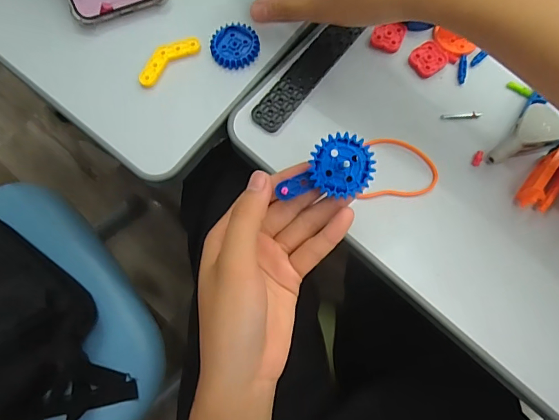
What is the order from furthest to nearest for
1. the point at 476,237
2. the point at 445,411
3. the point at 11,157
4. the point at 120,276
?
1. the point at 11,157
2. the point at 120,276
3. the point at 445,411
4. the point at 476,237

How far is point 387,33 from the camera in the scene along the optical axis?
336mm

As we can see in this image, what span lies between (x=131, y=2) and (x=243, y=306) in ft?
0.909

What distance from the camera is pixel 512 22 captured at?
216 millimetres

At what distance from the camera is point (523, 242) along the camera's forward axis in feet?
0.982

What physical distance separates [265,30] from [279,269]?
206mm

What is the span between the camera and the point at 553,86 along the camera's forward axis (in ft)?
0.747

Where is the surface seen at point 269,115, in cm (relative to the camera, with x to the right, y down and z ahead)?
(-0.8, -7.3, 32.1)

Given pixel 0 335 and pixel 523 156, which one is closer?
pixel 523 156

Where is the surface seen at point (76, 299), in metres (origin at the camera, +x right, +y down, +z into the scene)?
(-0.259, 0.113, 0.527)

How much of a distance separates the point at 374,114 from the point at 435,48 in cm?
7.3

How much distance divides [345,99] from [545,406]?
258 millimetres

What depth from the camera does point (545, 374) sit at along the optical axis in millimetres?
278

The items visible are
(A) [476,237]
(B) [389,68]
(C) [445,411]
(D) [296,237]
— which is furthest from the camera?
(C) [445,411]

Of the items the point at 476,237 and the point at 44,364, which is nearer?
the point at 476,237

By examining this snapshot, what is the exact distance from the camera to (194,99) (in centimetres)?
33.6

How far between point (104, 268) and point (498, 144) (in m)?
0.531

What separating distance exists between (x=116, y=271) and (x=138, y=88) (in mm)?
359

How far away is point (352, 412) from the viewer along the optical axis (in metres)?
0.428

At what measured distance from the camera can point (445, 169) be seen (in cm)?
31.5

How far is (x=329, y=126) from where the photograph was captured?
32.7cm

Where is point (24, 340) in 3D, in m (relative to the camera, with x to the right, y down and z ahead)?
(-0.277, 0.141, 0.449)

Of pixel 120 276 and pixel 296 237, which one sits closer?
pixel 296 237
